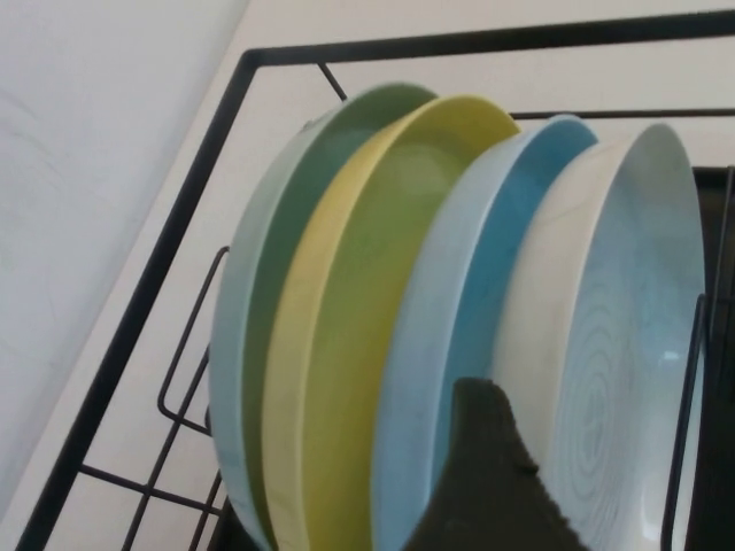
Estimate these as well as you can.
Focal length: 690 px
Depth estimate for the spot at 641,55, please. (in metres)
0.397
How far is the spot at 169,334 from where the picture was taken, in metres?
0.486
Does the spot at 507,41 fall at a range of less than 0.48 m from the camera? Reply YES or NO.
YES.
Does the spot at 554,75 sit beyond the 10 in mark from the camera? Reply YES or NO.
YES.
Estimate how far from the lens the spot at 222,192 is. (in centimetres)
52.5
